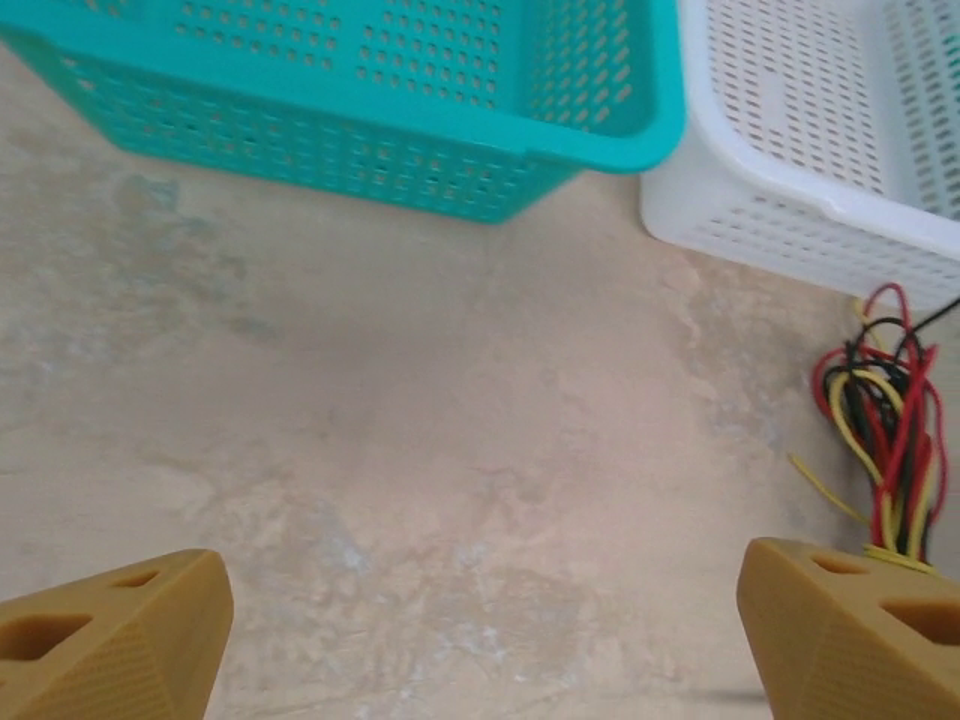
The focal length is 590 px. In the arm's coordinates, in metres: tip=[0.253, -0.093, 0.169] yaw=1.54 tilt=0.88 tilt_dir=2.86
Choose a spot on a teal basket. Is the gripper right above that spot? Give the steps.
Teal basket: pixel (450, 107)
Spot straight below the gripper: (365, 585)
Offset right in the image ≈ 0.003 m
Offset up in the image ≈ 0.141 m
Image right, in the arm's axes = (cos(yaw), sin(yaw)) = (cos(1.54), sin(1.54)) = (0.031, 1.000)
Image up, in the arm's axes = (-sin(yaw), cos(yaw)) = (-1.000, 0.031)
Move = offset right * image right + offset up * image up = 0.003 * (0.031, 1.000) + 0.141 * (-1.000, 0.031) = (-0.141, 0.007) m
Goal = tip + move = (0.253, -0.093) + (-0.141, 0.007) = (0.112, -0.086) m
Length of the move = sqrt((-0.141)^2 + 0.007^2) = 0.141 m
Lined up (within 0.02 m)? 0.141 >= 0.02, so no
